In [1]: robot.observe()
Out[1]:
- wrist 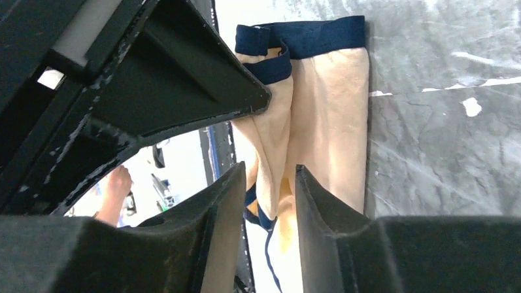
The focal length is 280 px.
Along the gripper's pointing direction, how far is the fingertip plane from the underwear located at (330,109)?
2.6 cm

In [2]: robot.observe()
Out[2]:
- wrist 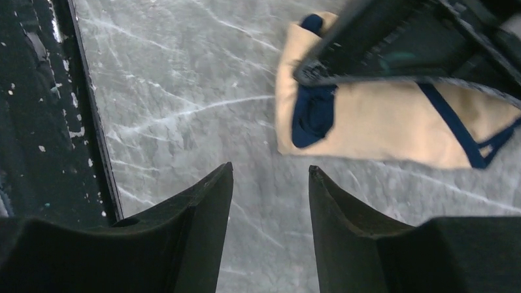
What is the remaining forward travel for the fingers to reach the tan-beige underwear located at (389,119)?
4.7 cm

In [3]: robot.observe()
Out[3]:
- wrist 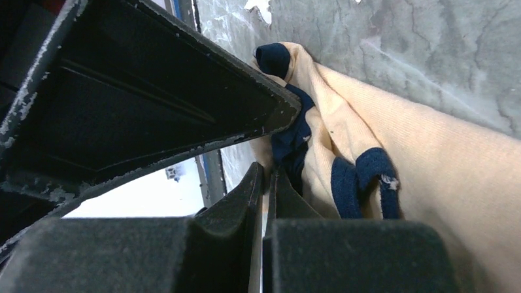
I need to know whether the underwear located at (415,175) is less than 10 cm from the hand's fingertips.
yes

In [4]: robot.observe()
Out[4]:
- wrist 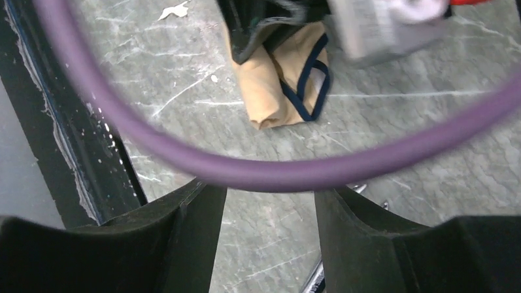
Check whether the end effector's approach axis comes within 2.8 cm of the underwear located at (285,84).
no

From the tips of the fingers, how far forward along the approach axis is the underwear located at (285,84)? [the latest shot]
12.2 cm

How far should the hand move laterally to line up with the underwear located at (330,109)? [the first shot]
right: 3.3 cm

